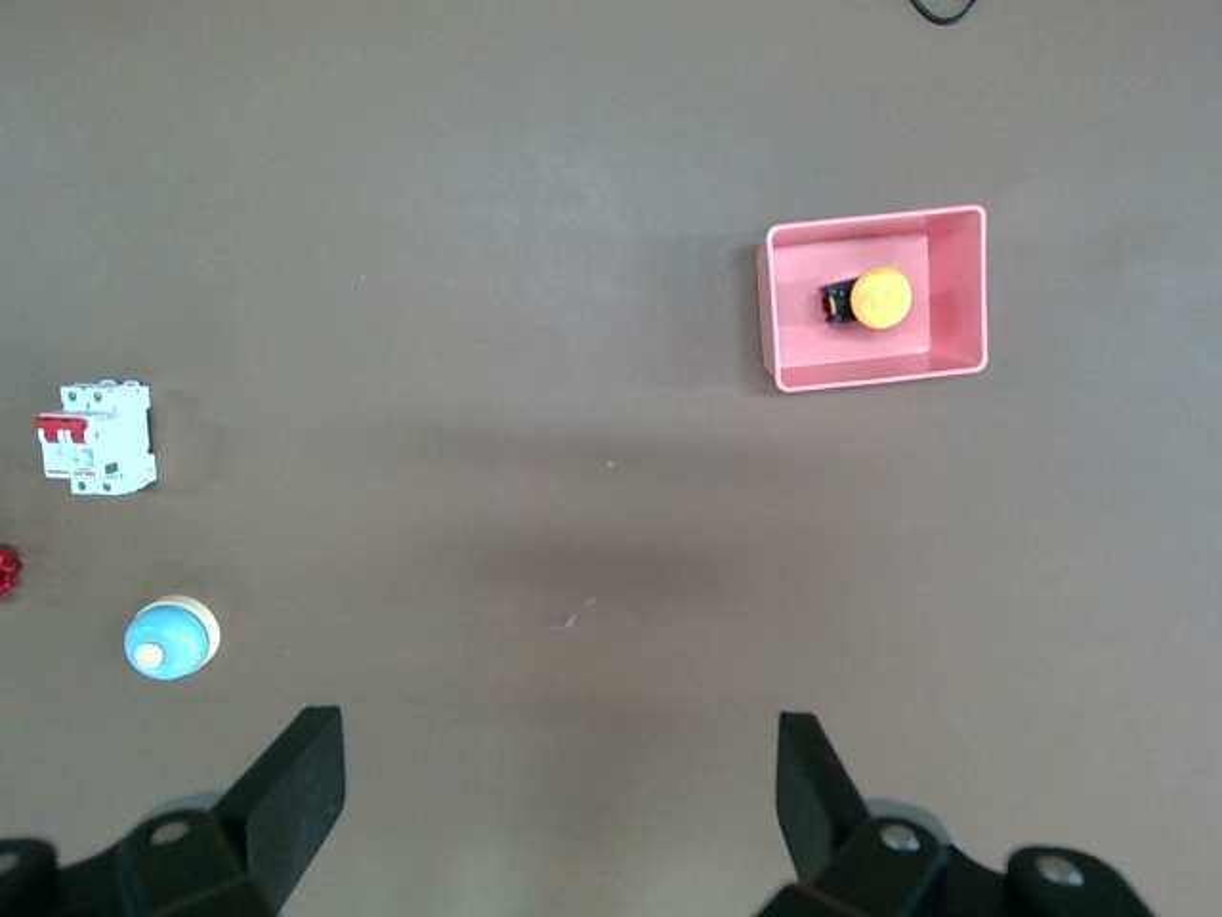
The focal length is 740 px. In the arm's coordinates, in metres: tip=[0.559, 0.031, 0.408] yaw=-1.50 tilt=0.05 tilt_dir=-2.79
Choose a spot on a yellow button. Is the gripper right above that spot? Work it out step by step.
Yellow button: at (881, 297)
Where the gripper would land: (588, 449)
Offset right in the image ~ 0.184 m
Offset up in the image ~ 0.108 m
Image right, in the arm's axes = (cos(yaw), sin(yaw)) = (cos(-1.50), sin(-1.50)) = (0.071, -0.997)
Image up, in the arm's axes = (-sin(yaw), cos(yaw)) = (0.997, 0.071)
Move = offset right * image right + offset up * image up = 0.184 * (0.071, -0.997) + 0.108 * (0.997, 0.071) = (0.121, -0.176) m
Target = tip + move = (0.559, 0.031) + (0.121, -0.176) = (0.680, -0.145) m
Distance to move = sqrt(0.121**2 + (-0.176)**2) = 0.214 m
Lined up (within 0.02 m)? 0.214 >= 0.02, so no
